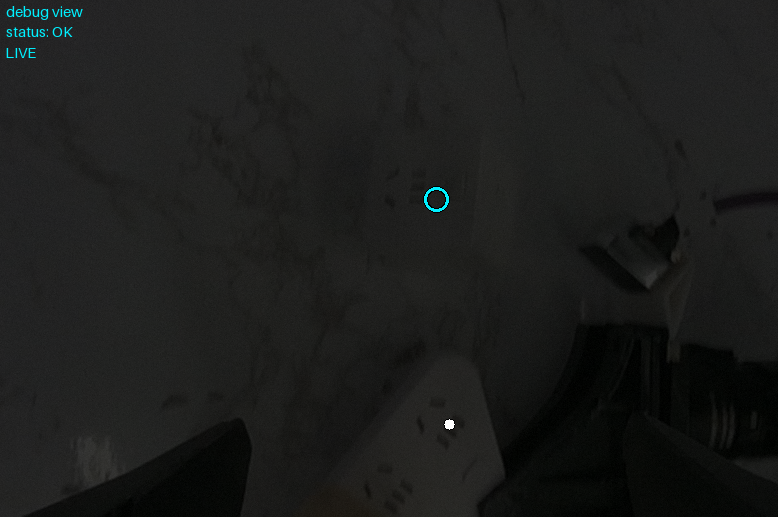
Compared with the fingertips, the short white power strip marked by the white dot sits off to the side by 0.006 meters right.
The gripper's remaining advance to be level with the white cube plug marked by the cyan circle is 0.169 meters.
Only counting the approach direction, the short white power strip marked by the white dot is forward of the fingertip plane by 0.099 meters.
